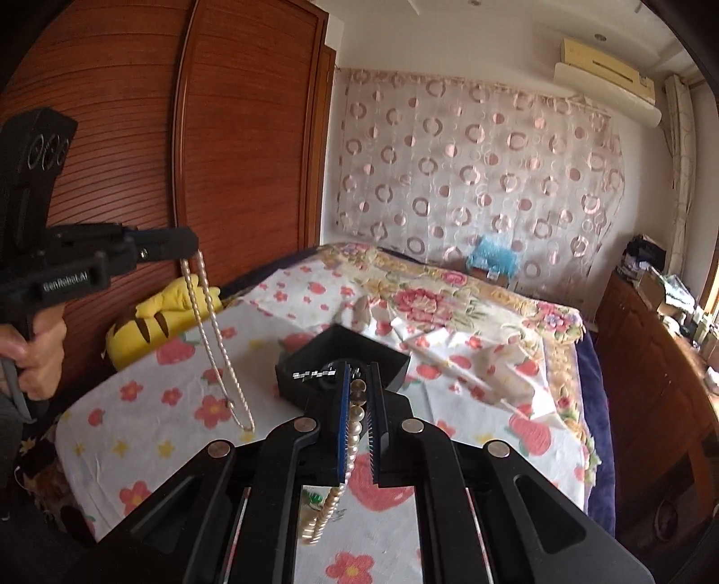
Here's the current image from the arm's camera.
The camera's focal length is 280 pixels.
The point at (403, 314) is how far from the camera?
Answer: 42.7 inches.
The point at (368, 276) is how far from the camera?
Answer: 52.9 inches.
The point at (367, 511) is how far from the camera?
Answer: 8.9 inches.
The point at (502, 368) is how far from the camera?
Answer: 29.6 inches.
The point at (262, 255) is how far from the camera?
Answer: 48.9 inches.
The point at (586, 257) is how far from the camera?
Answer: 58.8 inches.
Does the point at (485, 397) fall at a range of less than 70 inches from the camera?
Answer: Yes.
